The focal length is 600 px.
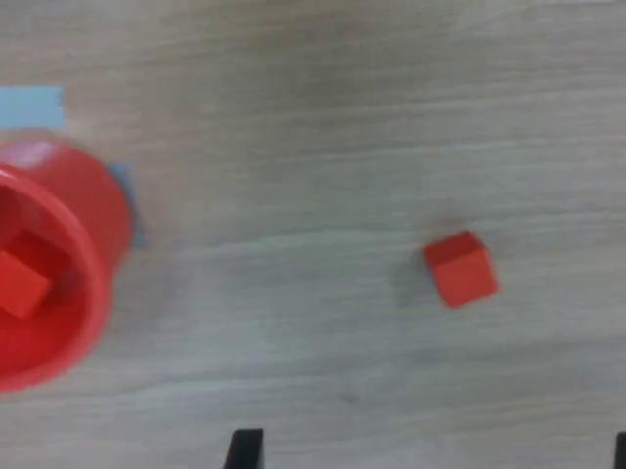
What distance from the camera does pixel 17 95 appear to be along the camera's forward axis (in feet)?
0.859

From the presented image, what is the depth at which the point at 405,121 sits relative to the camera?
0.275 meters

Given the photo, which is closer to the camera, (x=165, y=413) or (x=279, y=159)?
(x=279, y=159)

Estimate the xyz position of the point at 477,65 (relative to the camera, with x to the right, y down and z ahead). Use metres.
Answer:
(0.074, -0.076, 0.267)

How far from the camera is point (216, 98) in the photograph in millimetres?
267

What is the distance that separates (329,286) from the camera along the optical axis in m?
0.305

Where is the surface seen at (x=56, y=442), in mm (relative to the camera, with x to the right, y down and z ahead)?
(-141, 114, 333)

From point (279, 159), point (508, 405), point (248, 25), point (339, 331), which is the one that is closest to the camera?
point (248, 25)

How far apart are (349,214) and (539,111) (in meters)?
0.099

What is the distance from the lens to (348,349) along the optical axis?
0.320m

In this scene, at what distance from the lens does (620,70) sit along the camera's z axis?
27.2cm

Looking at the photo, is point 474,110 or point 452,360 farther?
point 452,360

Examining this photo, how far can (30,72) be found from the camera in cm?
25.9

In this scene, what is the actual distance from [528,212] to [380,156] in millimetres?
80

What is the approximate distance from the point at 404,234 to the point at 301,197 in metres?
0.055

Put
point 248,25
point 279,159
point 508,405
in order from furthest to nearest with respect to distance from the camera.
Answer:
point 508,405, point 279,159, point 248,25

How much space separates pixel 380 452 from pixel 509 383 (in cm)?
8.3

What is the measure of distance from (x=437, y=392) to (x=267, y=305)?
4.29 inches

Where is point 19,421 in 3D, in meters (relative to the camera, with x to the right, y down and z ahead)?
(-0.158, 0.100, 0.326)

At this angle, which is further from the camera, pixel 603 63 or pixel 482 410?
pixel 482 410

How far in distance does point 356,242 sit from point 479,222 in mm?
61

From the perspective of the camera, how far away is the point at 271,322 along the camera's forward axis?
312 mm

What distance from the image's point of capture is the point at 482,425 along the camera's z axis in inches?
13.53
